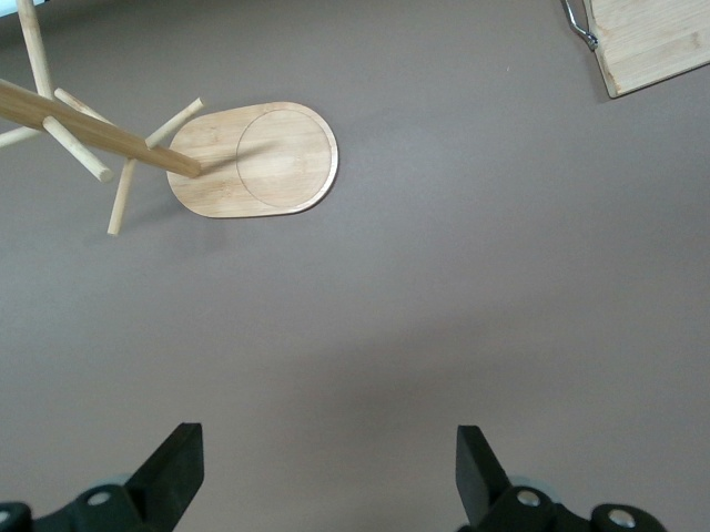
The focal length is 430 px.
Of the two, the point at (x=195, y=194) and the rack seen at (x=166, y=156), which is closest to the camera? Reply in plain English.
the rack seen at (x=166, y=156)
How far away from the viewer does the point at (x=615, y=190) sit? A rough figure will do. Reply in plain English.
The point at (x=615, y=190) sits about 51 cm away.
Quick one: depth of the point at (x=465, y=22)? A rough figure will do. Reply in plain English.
I'd estimate 50 cm.
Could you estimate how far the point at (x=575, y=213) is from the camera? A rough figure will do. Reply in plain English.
Its depth is about 51 cm.
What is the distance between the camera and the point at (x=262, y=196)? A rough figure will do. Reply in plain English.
Its depth is about 53 cm.
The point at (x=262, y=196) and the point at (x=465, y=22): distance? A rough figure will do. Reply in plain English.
That's roughly 32 cm.
